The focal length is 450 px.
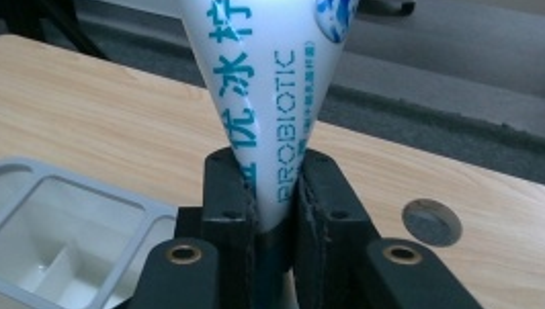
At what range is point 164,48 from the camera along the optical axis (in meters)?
1.574

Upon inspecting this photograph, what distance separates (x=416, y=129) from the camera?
4.521 ft

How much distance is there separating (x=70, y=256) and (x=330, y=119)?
3.747 ft

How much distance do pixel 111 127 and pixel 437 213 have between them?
0.320m

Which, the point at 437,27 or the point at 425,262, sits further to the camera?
the point at 437,27

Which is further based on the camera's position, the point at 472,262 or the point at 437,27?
the point at 437,27

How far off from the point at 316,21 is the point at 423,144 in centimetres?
133.1

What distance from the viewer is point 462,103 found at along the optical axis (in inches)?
57.40

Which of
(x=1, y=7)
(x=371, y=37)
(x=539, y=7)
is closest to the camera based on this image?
(x=539, y=7)

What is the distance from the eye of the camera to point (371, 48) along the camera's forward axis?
1.632 m

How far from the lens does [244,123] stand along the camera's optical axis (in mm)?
83

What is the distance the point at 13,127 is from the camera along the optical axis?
1.412 feet

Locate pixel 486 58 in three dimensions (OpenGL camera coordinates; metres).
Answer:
(0.745, 0.338, -1.642)

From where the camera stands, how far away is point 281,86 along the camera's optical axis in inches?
3.14

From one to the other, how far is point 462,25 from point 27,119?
5.655ft

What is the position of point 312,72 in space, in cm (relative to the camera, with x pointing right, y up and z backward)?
(0.7, 1.4, -8.0)

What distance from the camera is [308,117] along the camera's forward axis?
84 mm

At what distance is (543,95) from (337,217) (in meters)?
1.685

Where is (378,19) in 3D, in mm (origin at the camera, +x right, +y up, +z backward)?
(403, 524, -1775)

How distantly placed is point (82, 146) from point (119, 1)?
4.399 feet

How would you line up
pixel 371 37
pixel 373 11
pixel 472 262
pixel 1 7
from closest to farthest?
pixel 472 262
pixel 1 7
pixel 371 37
pixel 373 11

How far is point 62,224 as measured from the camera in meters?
0.276

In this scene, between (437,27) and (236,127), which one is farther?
(437,27)
